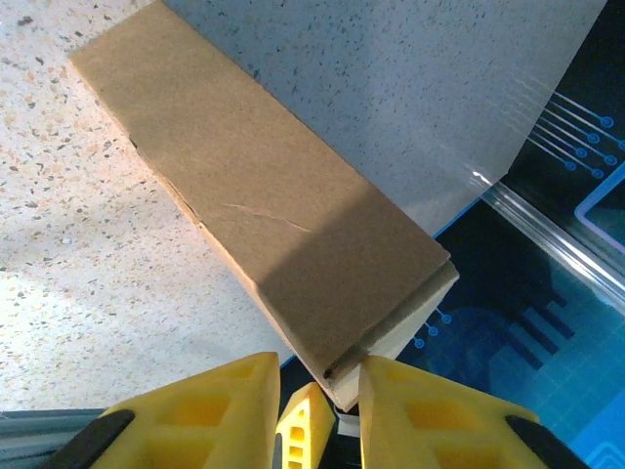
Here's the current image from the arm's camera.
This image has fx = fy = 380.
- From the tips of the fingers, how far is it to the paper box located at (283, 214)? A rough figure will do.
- About 0.04 m.
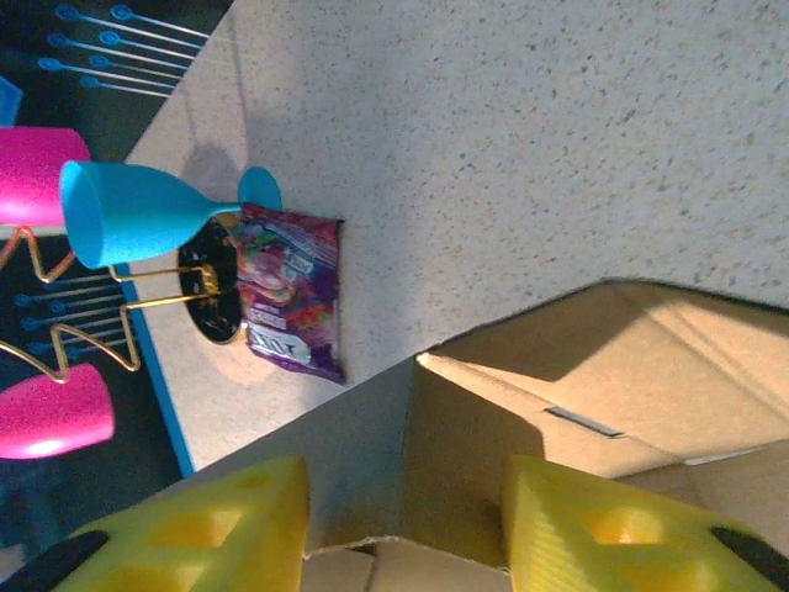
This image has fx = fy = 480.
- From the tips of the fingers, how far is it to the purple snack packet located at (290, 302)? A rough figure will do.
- About 0.35 m.
